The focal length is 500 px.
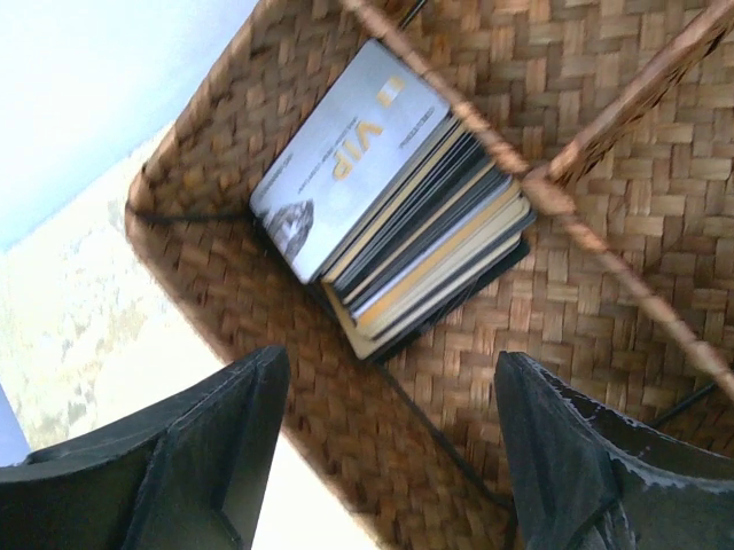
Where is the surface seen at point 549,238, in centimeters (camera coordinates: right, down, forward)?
(7.3, -1.4, 19.1)

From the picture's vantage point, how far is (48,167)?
28.6cm

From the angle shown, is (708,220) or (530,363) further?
(708,220)

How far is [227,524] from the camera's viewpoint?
104mm

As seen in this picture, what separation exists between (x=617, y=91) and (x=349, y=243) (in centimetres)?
11.9

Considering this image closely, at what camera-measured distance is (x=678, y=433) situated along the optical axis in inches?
6.85

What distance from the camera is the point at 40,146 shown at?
0.280 m

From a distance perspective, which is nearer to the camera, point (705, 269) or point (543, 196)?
point (543, 196)

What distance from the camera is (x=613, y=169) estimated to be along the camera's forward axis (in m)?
0.180

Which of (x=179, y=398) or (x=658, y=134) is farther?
(x=658, y=134)

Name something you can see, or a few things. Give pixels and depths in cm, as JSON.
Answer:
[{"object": "brown wicker basket", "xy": [726, 206], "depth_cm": 16.5}, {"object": "credit cards", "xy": [399, 201], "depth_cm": 19.7}]

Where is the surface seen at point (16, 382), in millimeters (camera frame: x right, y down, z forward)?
(-223, 69, 338)

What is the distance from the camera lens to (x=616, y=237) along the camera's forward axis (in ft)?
0.595

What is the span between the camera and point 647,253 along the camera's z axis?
178mm

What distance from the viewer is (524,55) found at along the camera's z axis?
0.619 feet

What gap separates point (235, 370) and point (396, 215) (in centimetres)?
10.0

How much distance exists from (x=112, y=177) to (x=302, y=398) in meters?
0.182

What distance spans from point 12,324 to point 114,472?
1.073 ft
